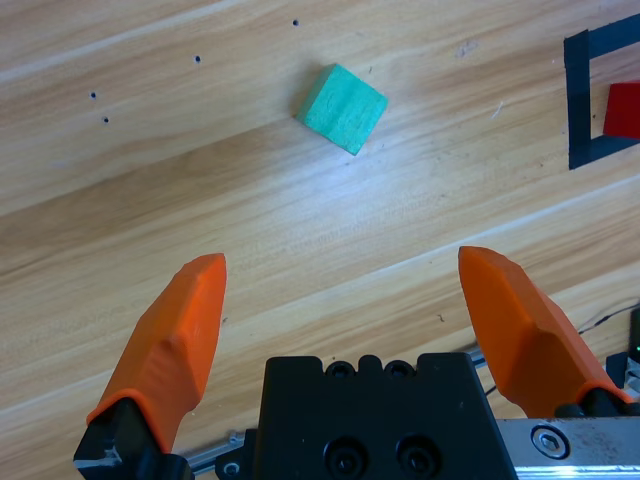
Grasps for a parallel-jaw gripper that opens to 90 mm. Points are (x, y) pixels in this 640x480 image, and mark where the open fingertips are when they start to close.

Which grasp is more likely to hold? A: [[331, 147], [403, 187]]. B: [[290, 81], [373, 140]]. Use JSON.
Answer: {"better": "B", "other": "finger_hits_object"}

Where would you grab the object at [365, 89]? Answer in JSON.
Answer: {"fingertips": [[296, 82], [372, 133]]}

